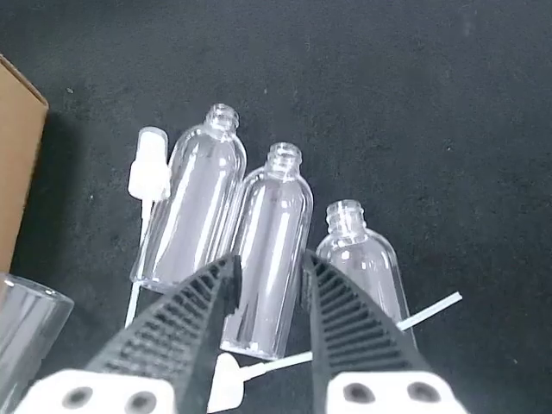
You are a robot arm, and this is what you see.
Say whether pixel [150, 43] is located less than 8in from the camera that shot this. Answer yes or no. no
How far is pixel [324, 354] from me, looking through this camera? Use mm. 91mm
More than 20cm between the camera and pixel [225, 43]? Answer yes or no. yes
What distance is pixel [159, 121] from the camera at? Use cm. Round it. 25cm
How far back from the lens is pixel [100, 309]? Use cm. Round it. 21cm
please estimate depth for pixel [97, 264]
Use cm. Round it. 22cm
